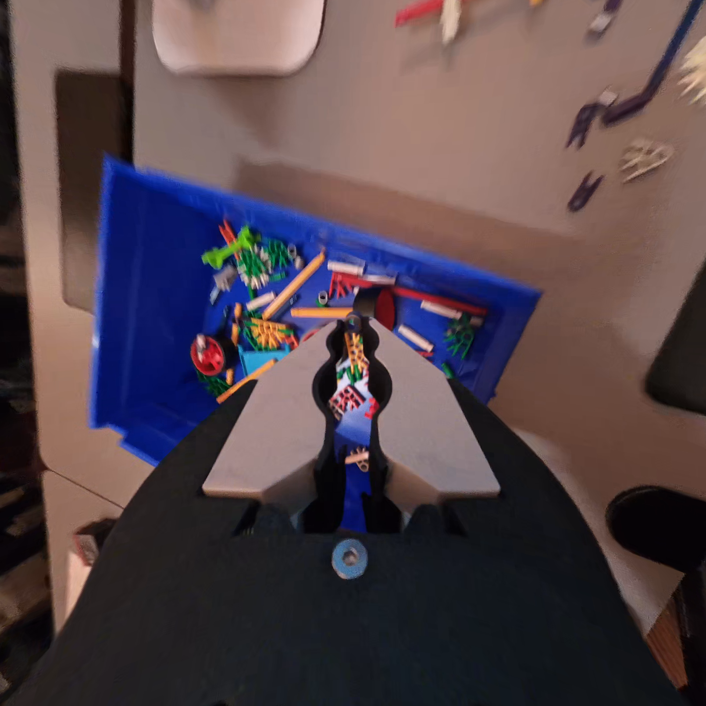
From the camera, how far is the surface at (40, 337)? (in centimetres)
41.0 centimetres
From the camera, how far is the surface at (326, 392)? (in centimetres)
10.4 centimetres
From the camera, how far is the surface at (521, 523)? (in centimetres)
5.8 centimetres
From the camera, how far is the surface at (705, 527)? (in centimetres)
22.0 centimetres
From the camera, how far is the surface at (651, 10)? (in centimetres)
18.2 centimetres
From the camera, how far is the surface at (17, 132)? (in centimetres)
35.0 centimetres
